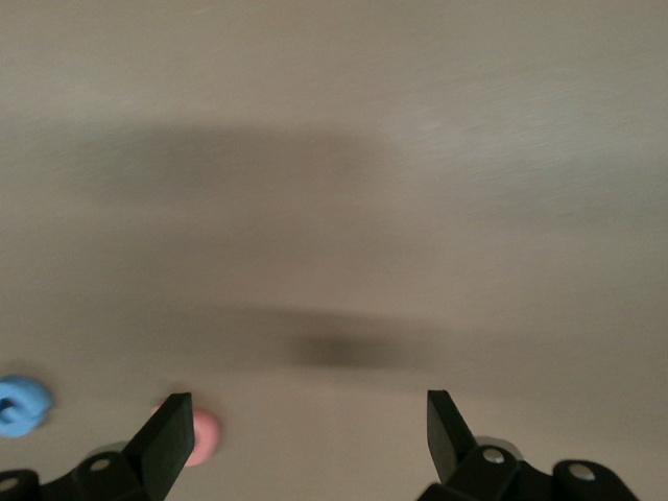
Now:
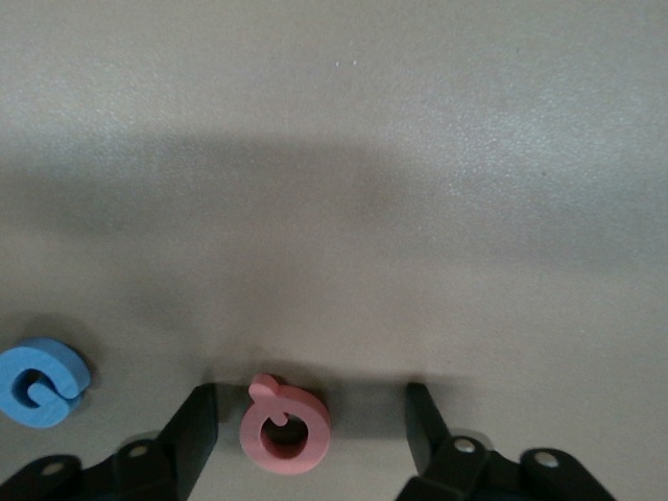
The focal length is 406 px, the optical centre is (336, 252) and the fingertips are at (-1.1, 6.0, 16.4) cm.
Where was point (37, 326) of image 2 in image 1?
[8, 366]
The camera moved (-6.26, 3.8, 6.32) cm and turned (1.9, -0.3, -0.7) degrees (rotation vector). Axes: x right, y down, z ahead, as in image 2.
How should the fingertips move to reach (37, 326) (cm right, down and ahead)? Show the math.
Match in image 1: (8, 366)
Lens distortion: small
With the camera's turn undone = (8, 366) rotated by (-1.9, 0.3, 0.7) degrees = (7, 376)
Parallax in y = 376 − 326 = 50 px
Pixels from centre = 376 − 252 = 124 px
Depth = (focal length × move down − pixels from centre × move ahead) / parallax = (406 × 3.8 − 124 × 6.32) / 50 = (1542.8 − 783.68) / 50 = 759.12 / 50 = 15.2 cm
Right of the camera ≈ -11.4 cm
Down from the camera ≈ 2.8 cm
Offset = (right, down, depth) − fingertips = (-11.4, 2.8, 15.2) − (-1.1, 6.0, 16.4) = (-10.3, -3.2, -1.2) cm
Is that point where the fingertips would close? no
